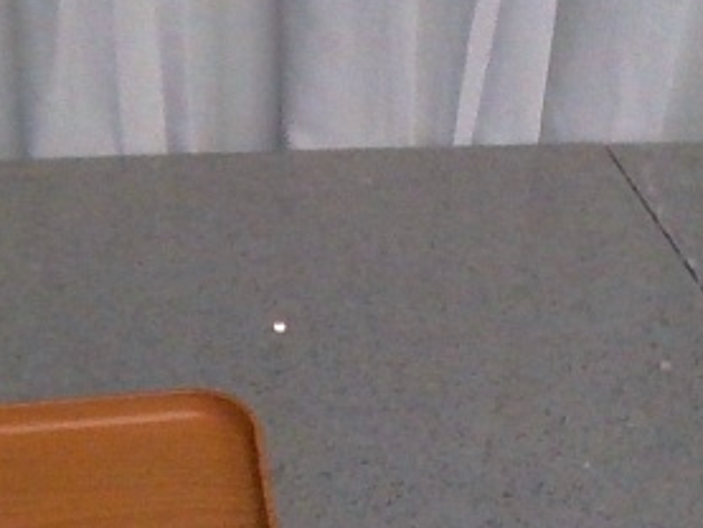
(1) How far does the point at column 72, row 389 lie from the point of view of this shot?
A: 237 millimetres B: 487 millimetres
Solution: B
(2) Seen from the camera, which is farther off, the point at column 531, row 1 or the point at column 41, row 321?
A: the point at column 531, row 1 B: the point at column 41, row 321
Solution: A
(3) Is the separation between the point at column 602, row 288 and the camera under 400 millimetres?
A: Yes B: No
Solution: B
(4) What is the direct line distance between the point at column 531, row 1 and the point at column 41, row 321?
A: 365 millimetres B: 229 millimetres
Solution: A
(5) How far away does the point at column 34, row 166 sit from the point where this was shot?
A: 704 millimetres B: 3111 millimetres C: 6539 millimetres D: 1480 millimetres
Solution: A
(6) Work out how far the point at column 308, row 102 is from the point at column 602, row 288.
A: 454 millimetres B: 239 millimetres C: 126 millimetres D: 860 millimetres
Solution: B
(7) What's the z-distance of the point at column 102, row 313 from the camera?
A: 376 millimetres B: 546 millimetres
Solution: B
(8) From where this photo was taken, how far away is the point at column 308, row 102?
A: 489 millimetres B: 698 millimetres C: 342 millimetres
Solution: B
